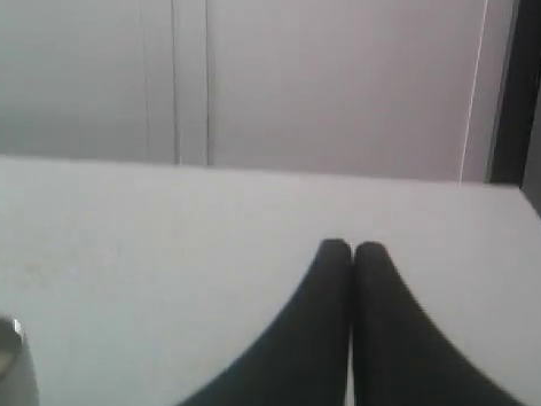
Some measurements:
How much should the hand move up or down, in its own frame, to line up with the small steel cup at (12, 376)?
0.172 m down.
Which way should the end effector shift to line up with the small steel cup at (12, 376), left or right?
Left.
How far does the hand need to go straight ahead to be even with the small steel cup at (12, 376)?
0.159 m.
